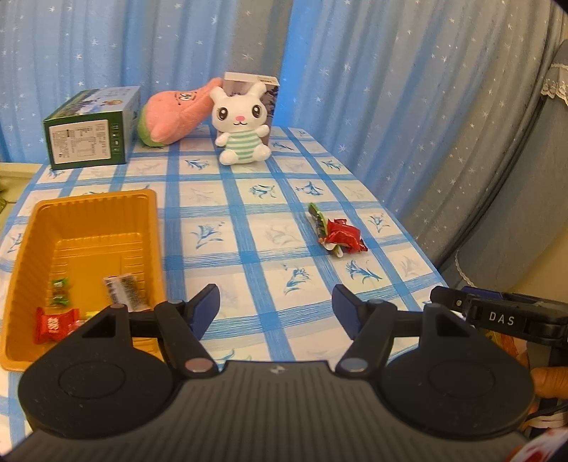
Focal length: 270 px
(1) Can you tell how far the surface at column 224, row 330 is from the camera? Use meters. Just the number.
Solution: 0.308
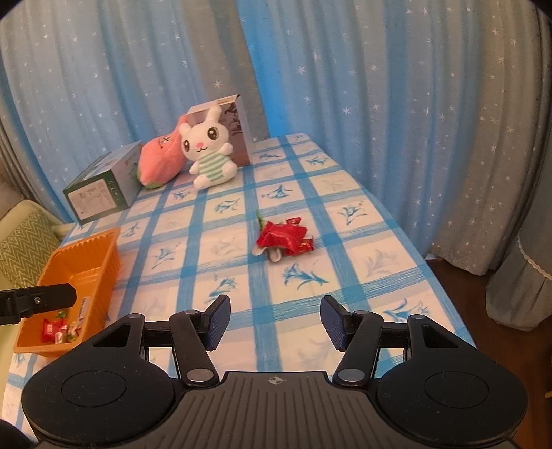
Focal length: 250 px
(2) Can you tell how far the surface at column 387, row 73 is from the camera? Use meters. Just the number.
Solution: 0.604
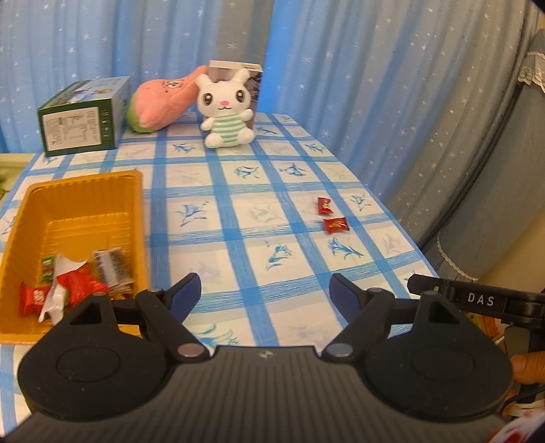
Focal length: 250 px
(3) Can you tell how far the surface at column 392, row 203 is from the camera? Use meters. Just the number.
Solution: 1.269
